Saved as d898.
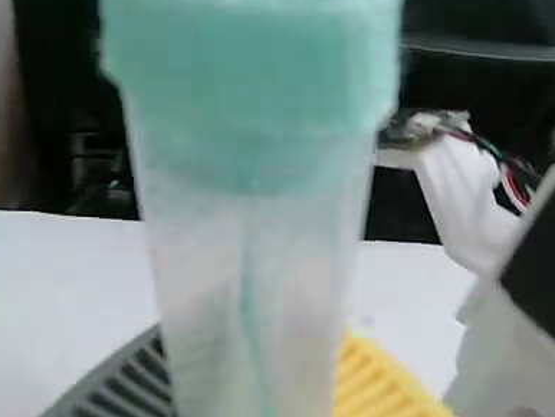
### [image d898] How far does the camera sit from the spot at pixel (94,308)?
17.7 in

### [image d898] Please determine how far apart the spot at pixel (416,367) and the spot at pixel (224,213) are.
13.7 in

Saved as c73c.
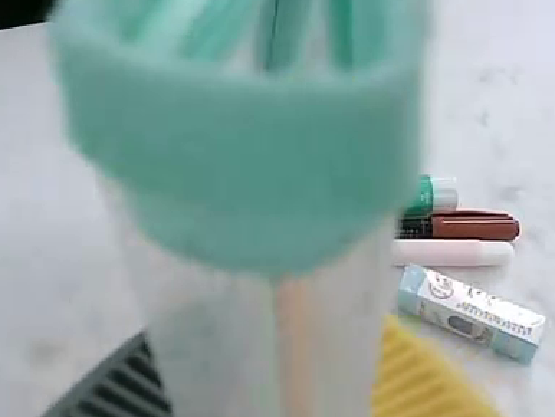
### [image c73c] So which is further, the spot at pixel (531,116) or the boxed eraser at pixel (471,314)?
The spot at pixel (531,116)

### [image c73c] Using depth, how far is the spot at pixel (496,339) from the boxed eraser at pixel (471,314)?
0.6 in

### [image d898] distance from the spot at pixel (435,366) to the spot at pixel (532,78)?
10.4 in

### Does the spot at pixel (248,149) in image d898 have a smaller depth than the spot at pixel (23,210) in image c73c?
Yes

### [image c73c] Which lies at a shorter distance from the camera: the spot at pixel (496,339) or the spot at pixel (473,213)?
The spot at pixel (496,339)

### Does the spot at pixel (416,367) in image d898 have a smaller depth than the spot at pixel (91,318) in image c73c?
No

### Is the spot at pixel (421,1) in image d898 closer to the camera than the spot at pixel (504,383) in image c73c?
No

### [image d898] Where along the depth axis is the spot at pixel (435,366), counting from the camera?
17.1 in

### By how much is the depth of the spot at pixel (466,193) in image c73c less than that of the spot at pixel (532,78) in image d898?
8.1 in

